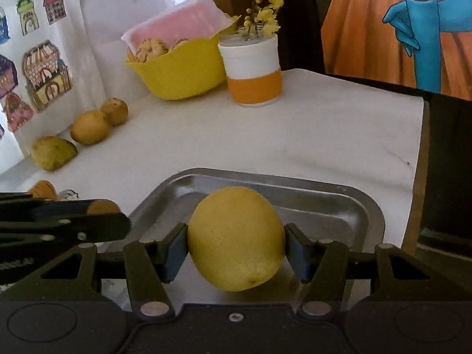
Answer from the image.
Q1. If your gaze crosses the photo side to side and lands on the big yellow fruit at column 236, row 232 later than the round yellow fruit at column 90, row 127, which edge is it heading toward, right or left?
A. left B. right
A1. B

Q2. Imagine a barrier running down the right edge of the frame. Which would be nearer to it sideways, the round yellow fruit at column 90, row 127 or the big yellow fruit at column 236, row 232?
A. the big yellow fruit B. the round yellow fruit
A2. A

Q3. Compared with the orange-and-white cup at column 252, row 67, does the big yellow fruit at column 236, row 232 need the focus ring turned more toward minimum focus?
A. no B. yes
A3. B

